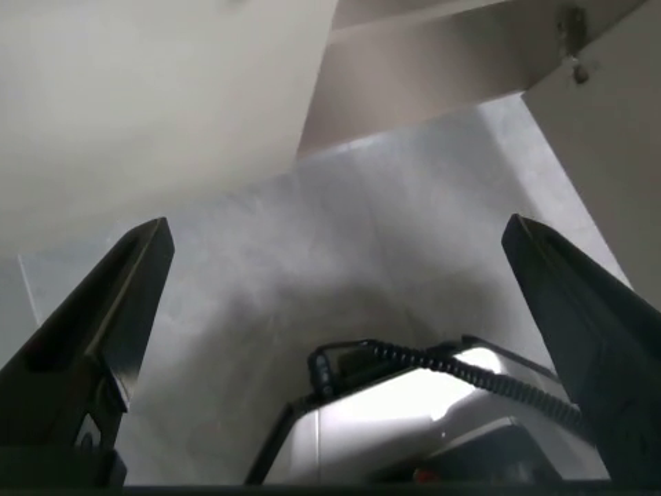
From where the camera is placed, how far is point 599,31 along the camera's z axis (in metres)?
0.536

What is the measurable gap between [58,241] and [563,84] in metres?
0.691

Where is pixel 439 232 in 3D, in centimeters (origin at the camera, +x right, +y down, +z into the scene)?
(18.6, -2.7, 77.2)

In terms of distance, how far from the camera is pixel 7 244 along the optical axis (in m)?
0.463

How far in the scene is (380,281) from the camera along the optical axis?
75.0 centimetres

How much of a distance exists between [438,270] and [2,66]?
2.210 feet

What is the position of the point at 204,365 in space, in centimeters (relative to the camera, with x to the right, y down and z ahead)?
(-20.3, 18.8, 69.2)

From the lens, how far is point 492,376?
0.521 meters

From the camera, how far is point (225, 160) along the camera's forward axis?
1.536 ft

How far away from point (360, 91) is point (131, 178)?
35.3cm

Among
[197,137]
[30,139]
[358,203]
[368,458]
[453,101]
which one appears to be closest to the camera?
[30,139]

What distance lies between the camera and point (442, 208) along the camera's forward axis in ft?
2.543

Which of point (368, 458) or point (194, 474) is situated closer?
point (368, 458)

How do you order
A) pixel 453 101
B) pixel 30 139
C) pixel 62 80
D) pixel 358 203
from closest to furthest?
1. pixel 62 80
2. pixel 30 139
3. pixel 453 101
4. pixel 358 203

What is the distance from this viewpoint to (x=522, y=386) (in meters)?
0.528

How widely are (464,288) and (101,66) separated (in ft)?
2.194

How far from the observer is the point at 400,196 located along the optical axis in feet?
2.504

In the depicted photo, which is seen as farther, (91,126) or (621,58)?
(621,58)

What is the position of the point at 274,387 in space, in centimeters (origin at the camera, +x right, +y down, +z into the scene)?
(-9.3, 22.8, 71.2)

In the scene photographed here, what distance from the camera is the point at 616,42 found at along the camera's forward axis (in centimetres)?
52.5

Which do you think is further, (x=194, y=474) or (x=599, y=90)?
(x=194, y=474)

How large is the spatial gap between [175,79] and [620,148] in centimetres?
55.4

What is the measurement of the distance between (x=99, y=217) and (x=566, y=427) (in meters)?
0.603
